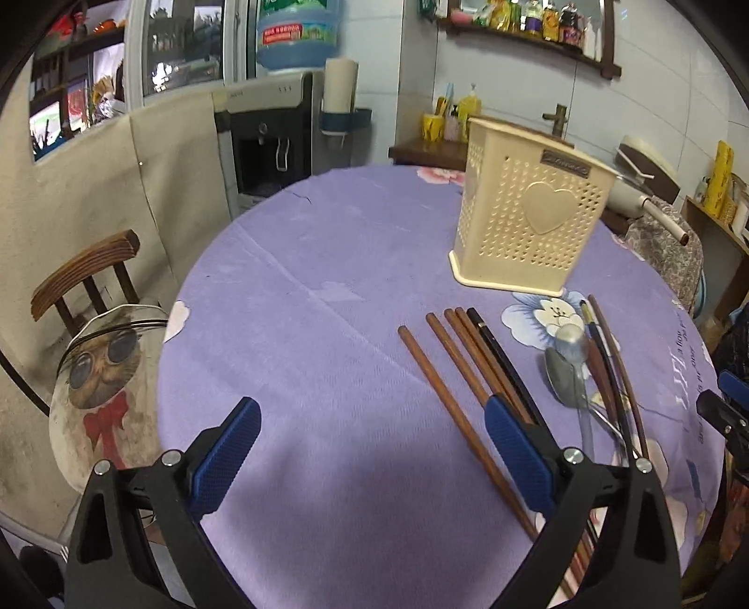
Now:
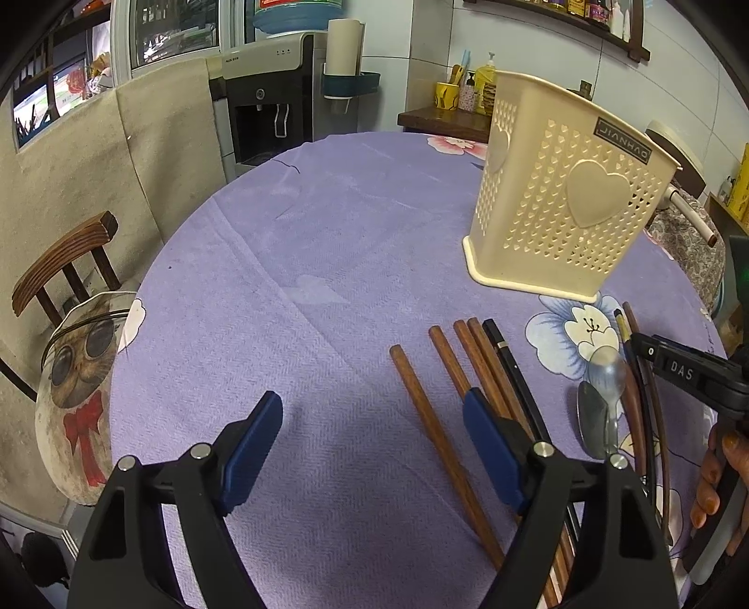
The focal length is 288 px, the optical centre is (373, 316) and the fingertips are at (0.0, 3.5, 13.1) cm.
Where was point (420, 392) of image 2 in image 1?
[422, 356]
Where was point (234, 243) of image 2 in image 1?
[265, 258]
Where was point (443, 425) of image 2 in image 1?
[442, 377]
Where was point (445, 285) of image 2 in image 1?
[437, 286]
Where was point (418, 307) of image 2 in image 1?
[417, 301]
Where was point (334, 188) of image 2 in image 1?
[342, 215]
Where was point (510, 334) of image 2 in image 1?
[489, 318]
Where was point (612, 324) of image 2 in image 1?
[577, 311]
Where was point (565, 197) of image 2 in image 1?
[523, 212]
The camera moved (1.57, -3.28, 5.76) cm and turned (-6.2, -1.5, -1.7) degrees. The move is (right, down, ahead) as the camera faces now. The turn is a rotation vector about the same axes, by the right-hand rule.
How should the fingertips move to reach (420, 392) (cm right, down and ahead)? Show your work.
Match in image 1: (422, 356)
Lens distortion: small
Corrected for the turn = (422, 356) rotated by (6.2, 1.5, 1.7) degrees = (429, 326)
Shift in y = 326 − 392 = -66 px
Pixels from centre = 326 − 316 = 10 px
Depth = (focal length × move down − pixels from centre × move ahead) ÷ shift = (288 × (-3.28) − 10 × 5.76) ÷ (-66) = (-944.64 − 57.6) ÷ (-66) = -1002.24 ÷ (-66) = 15.2 cm
Right of the camera ≈ 2.6 cm
Down from the camera ≈ 4.2 cm
Offset = (right, down, depth) − fingertips = (2.6, 4.2, 15.2) − (0.0, 3.5, 13.1) = (2.6, 0.7, 2.1) cm
Would closing now pinch that exact spot? no
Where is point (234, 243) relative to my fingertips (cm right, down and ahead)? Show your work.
Match in image 1: (265, 258)
Lens distortion: too large to triangulate
Depth ≈ 23.0 cm
Right of the camera ≈ -12.4 cm
Down from the camera ≈ -6.5 cm
Offset = (right, down, depth) − fingertips = (-12.4, -6.5, 23.0) − (0.0, 3.5, 13.1) = (-12.4, -10.0, 9.9) cm
Would closing now pinch that exact spot? no
